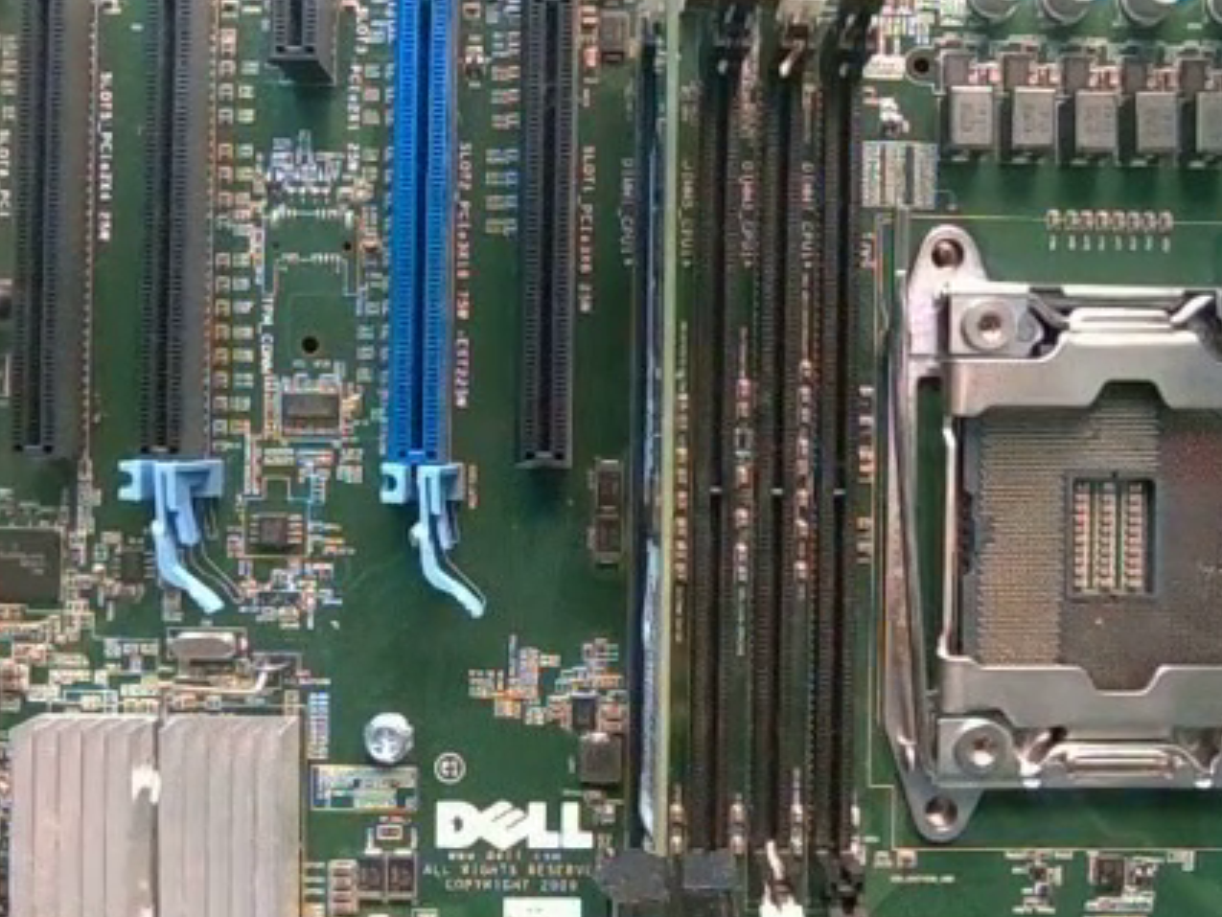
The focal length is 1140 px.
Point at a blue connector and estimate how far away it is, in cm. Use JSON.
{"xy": [168, 487], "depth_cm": 17.6}
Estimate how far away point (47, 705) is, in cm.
18.9
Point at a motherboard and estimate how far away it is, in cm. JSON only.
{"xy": [475, 323], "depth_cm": 19.1}
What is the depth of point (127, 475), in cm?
19.0
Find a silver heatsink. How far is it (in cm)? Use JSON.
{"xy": [153, 832], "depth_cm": 18.3}
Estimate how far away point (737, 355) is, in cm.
19.0
